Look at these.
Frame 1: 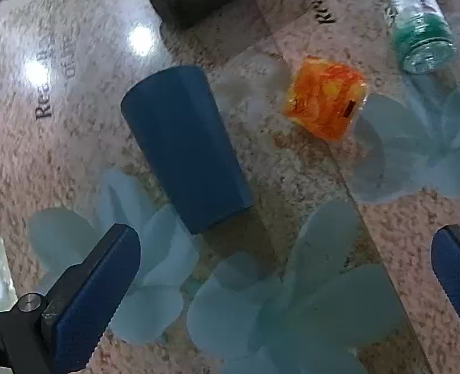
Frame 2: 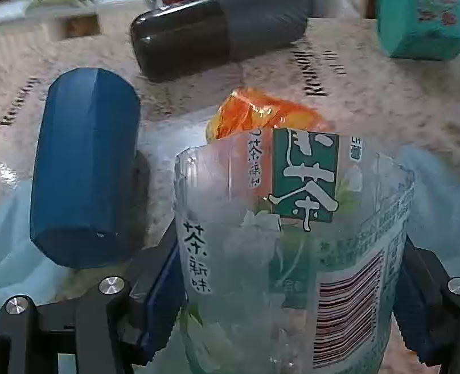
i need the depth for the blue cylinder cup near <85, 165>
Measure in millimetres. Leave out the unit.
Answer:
181
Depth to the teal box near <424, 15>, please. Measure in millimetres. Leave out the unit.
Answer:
284
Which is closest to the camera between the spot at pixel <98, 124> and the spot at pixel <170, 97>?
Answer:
spot at pixel <98, 124>
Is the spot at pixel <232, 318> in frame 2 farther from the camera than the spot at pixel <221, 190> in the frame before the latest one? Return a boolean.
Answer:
False
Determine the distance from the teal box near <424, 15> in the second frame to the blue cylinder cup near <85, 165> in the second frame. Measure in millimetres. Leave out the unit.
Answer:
336
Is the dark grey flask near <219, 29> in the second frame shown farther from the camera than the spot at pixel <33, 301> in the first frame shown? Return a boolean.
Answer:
True
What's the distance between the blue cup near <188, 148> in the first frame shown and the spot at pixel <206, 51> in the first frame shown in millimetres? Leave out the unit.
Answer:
138
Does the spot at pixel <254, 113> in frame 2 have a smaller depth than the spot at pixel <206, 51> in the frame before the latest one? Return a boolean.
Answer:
True
